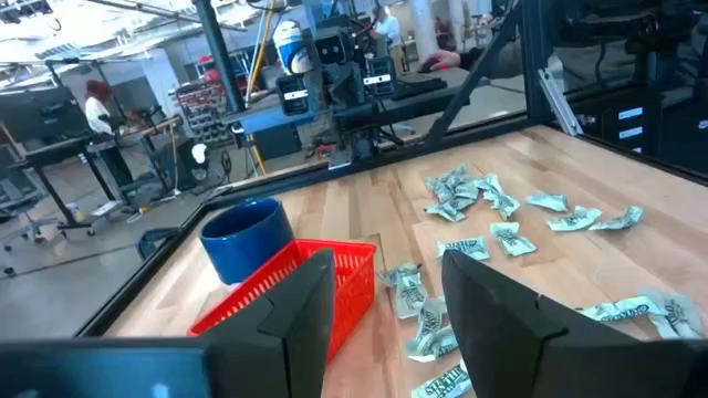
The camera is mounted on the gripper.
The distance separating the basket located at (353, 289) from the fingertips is 23 cm.
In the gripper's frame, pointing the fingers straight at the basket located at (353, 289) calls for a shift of 1 cm left and 13 cm down.
